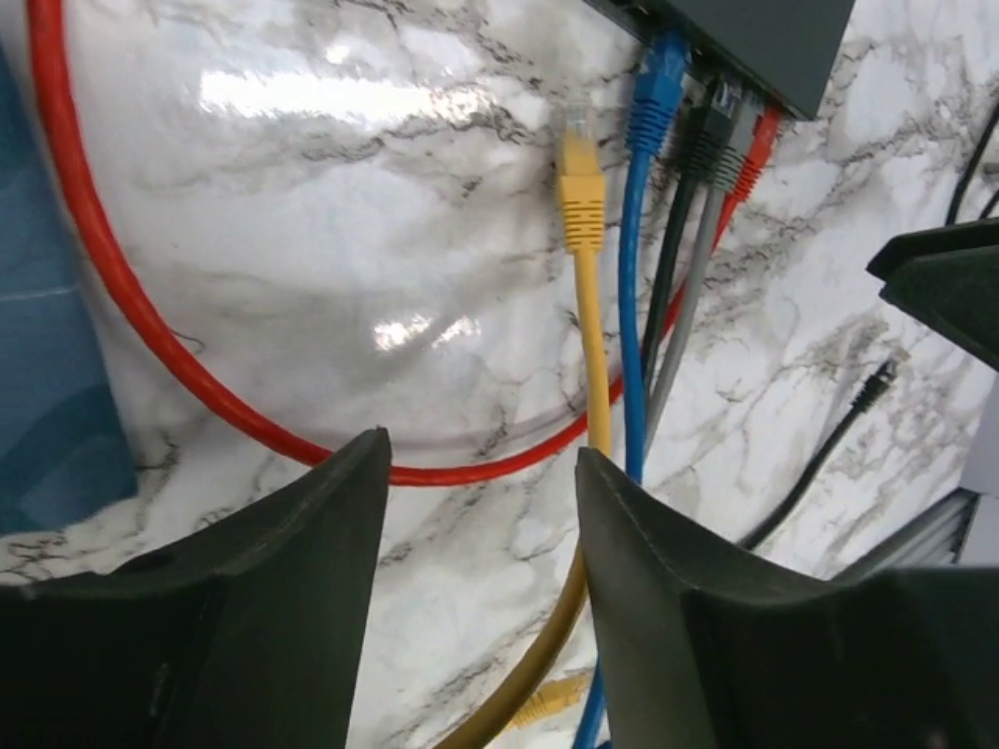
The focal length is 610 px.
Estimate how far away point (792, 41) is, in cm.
20.1
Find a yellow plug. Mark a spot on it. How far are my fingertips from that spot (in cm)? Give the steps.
Where the fingertips would meet: at (477, 459), depth ≈ 14.9 cm
Yellow plug: at (581, 178), depth ≈ 17.7 cm
Forward = object depth - fingertip depth = 17.7 - 14.9 = 2.8 cm
Right of the fingertips ≈ 2.9 cm
Down from the fingertips ≈ -7.8 cm
Total distance = √(forward² + right² + down²) = √(2.8² + 2.9² + (-7.8)²) = 8.8 cm
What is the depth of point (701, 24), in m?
0.174
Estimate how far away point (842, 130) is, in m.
0.285
